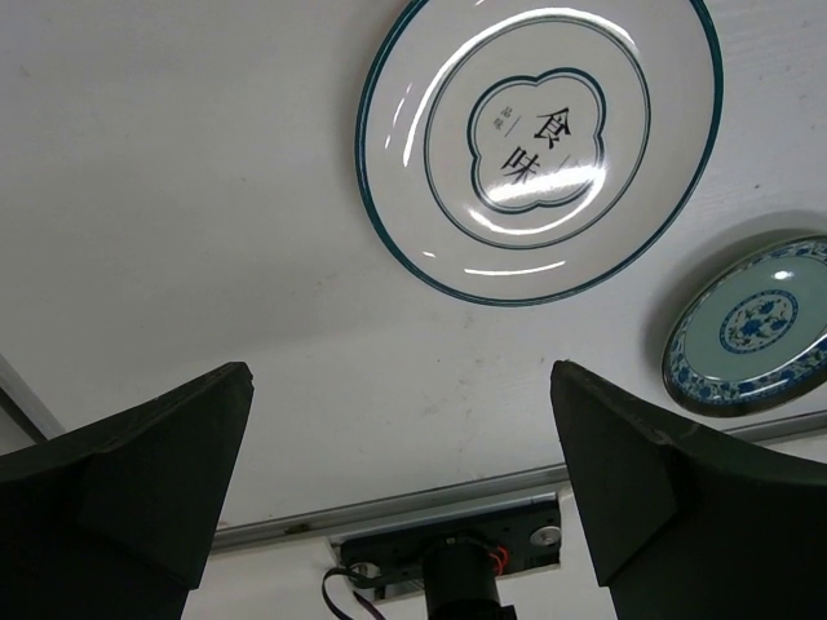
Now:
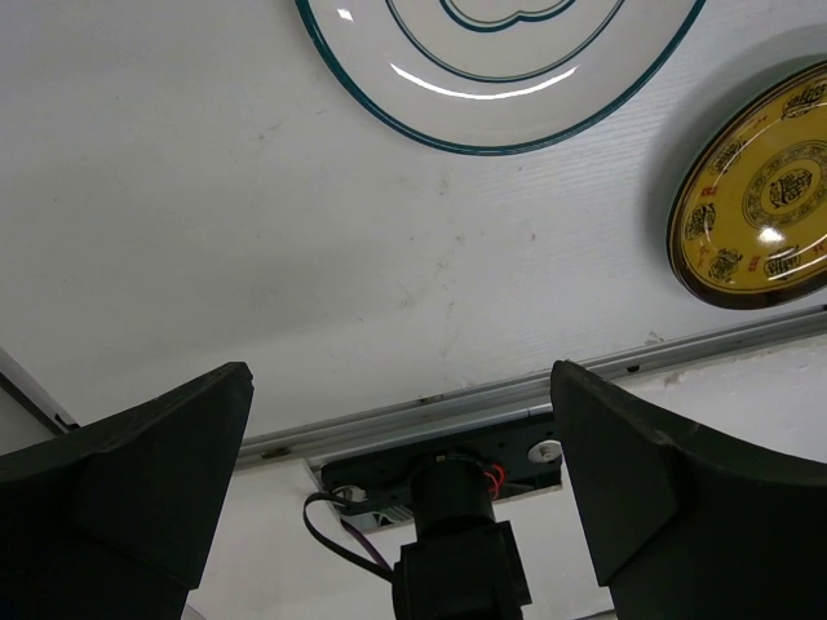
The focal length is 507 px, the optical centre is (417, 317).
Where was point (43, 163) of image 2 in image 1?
[135, 299]
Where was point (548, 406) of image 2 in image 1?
[550, 495]
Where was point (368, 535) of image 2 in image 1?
[379, 606]
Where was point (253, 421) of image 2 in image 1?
[283, 503]
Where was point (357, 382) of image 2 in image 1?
[379, 473]
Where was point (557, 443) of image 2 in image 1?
[557, 528]
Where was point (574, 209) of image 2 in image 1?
[578, 341]
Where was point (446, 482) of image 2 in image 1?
[455, 565]
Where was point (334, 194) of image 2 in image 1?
[374, 326]
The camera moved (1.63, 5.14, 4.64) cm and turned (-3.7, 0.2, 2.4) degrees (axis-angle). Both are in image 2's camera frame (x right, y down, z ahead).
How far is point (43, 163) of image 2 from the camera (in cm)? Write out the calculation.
In image 1: (135, 299)
Lens distortion: small
Without the rotation = (135, 299) rotated by (3.7, -0.2, -2.4) degrees = (130, 278)
Disparity in y = 278 - 163 = 115 px
Pixels from centre = 278 - 317 = -39 px
Depth = (focal length · move down - pixels from centre · move ahead) / disparity = (507 · 5.14 - (-39) · 4.64) / 115 = (2605.98 - (-180.96)) / 115 = 2786.94 / 115 = 24.2 cm
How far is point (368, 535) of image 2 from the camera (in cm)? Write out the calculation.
In image 1: (379, 606)
Lens distortion: small
Without the rotation = (379, 606) rotated by (3.7, -0.2, -2.4) degrees = (390, 565)
Disparity in y = 565 - 535 = 30 px
Pixels from centre = 565 - 317 = 248 px
Depth = (focal length · move down - pixels from centre · move ahead) / disparity = (507 · 5.14 - 248 · 4.64) / 30 = (2605.98 - 1150.72) / 30 = 1455.26 / 30 = 48.5 cm
